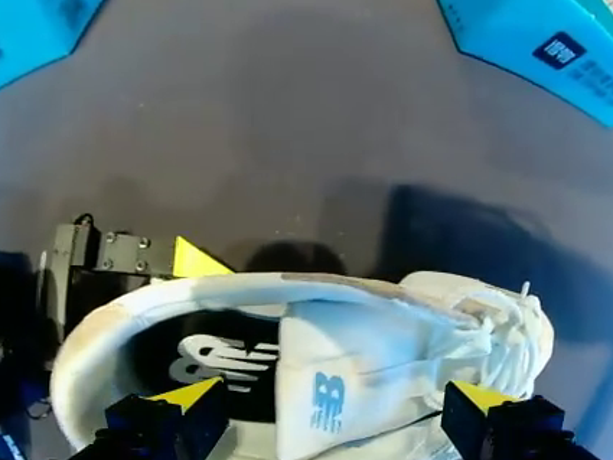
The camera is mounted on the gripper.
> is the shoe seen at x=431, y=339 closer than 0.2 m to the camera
yes
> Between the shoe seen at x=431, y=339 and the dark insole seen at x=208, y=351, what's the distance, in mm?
108
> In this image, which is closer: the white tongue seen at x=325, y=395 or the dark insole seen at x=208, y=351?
white tongue
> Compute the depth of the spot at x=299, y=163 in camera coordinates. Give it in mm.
209
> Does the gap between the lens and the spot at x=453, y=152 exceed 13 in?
no
